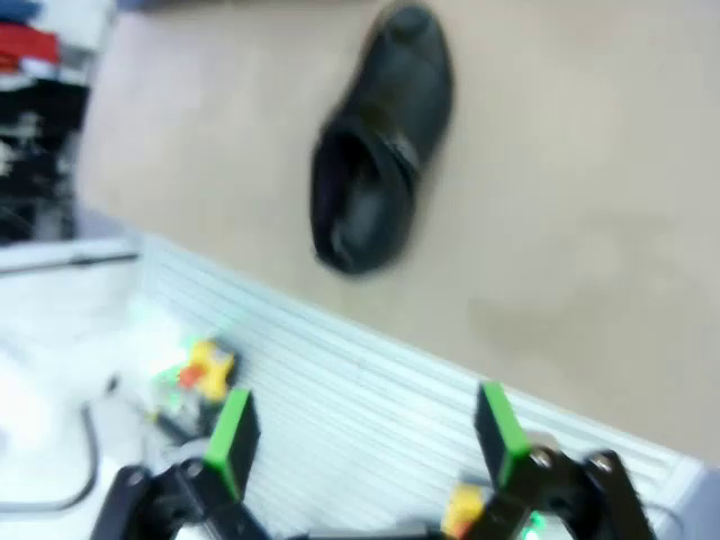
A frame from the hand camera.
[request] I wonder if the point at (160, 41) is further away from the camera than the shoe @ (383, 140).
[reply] yes
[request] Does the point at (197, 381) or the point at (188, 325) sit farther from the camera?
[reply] point at (188, 325)
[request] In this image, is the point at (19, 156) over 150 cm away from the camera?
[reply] yes
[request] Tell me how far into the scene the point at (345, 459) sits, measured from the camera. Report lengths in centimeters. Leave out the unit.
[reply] 62
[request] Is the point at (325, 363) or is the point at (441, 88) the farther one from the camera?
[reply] point at (325, 363)
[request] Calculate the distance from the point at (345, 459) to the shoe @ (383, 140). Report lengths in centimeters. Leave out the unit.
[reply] 52
